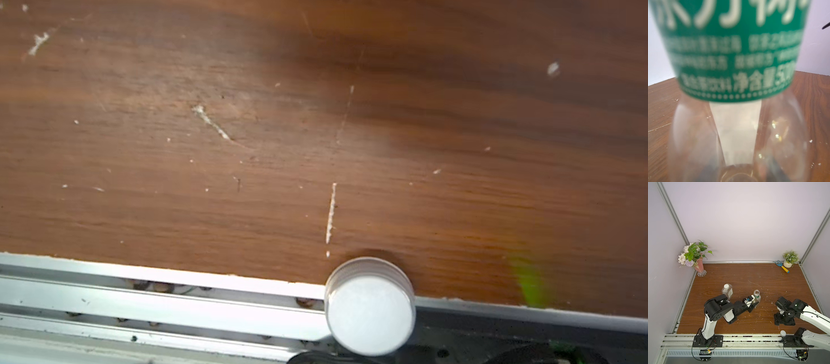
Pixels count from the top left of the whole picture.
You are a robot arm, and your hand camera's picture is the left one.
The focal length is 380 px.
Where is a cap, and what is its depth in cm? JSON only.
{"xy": [370, 313], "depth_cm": 17.0}
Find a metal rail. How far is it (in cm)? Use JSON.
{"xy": [12, 292], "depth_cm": 21.0}
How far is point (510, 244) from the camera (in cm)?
16.4
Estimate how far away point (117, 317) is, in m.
0.211
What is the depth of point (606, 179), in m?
0.147
